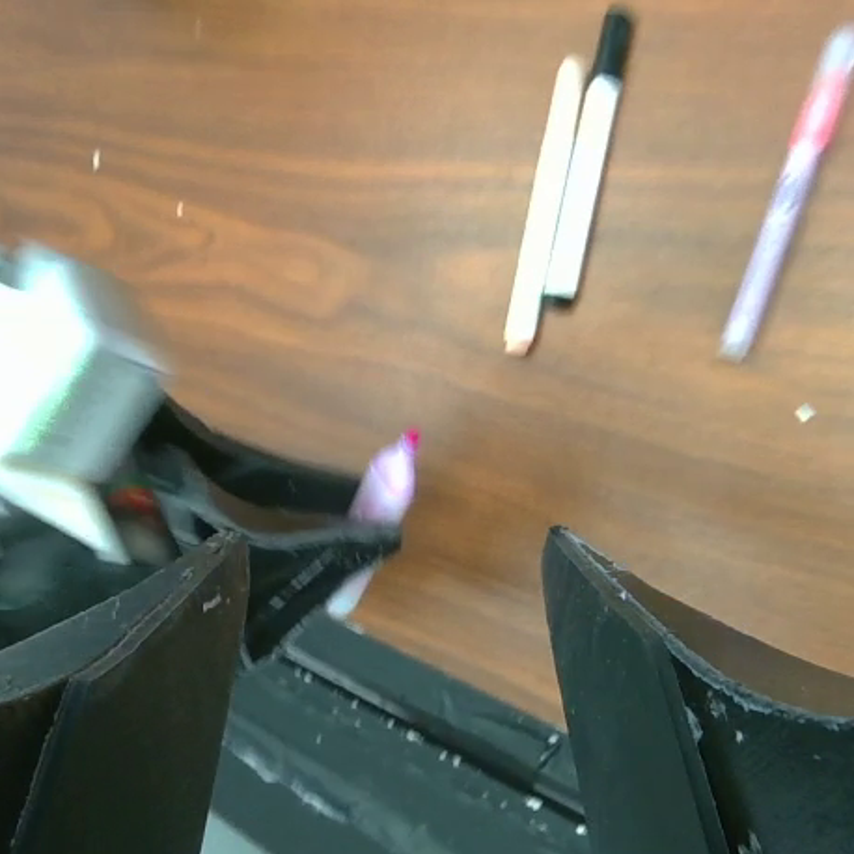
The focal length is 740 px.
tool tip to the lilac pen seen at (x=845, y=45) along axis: 19.5 cm
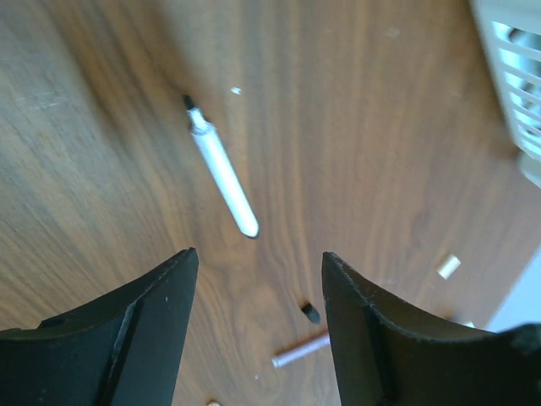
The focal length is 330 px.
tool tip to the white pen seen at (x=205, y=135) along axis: 6.7 cm
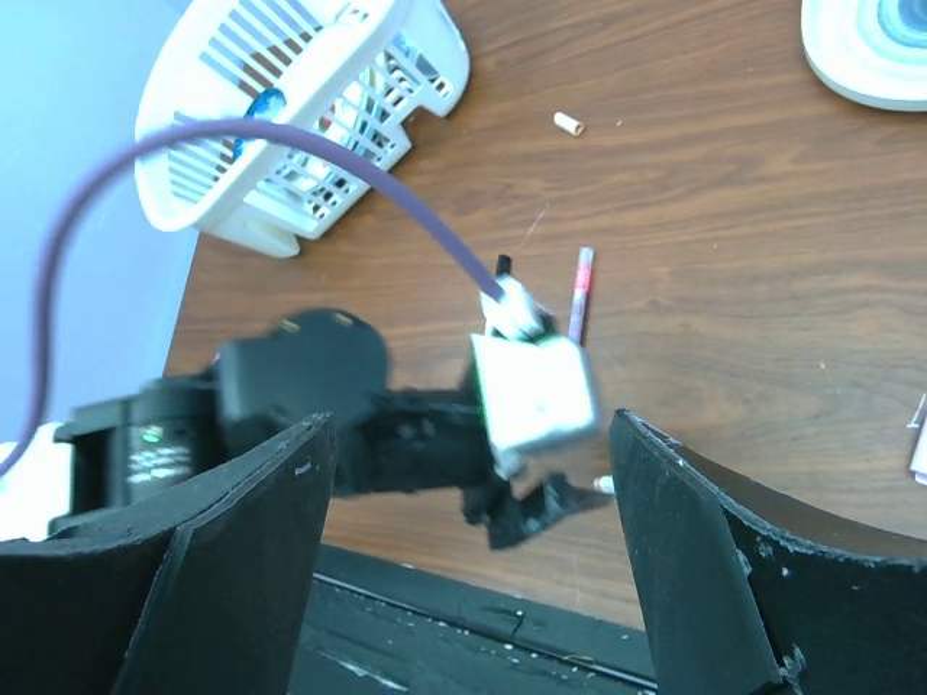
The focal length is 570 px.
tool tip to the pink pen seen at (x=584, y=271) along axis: 29.6 cm
